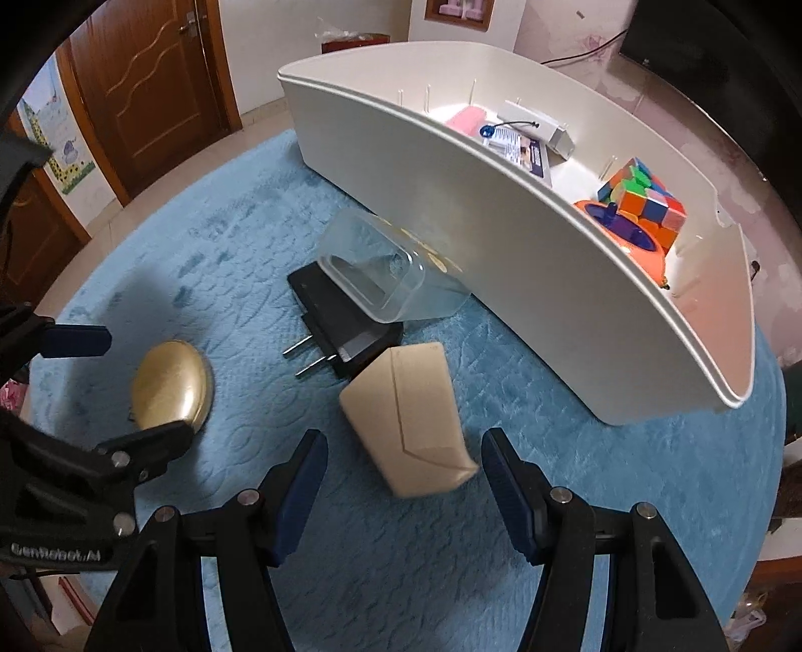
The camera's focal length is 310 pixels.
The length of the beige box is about 55 mm.
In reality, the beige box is 37 mm wide.
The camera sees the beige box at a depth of 105 mm.
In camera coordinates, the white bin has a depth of 114 mm.
